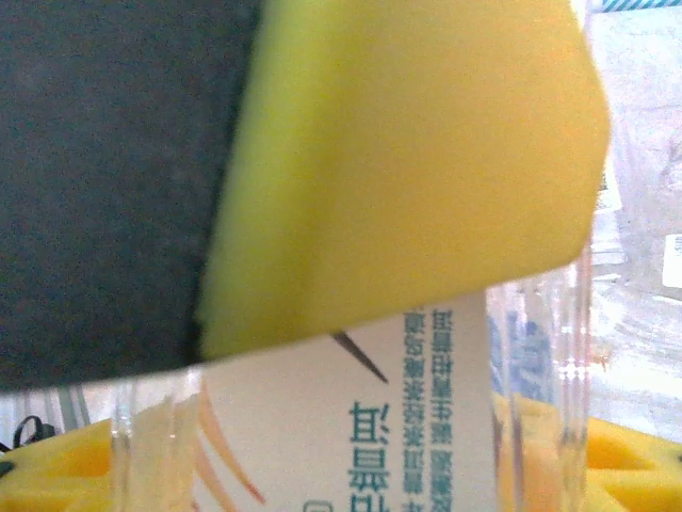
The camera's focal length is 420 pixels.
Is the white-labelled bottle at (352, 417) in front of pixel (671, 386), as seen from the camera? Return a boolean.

True

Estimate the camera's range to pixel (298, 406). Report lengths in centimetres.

About 6.0 cm.

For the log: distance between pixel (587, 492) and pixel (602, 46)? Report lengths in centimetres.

About 51.0 cm.

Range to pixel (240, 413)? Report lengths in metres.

About 0.061 m.

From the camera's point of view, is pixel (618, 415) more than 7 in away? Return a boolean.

True

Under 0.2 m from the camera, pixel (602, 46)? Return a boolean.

False

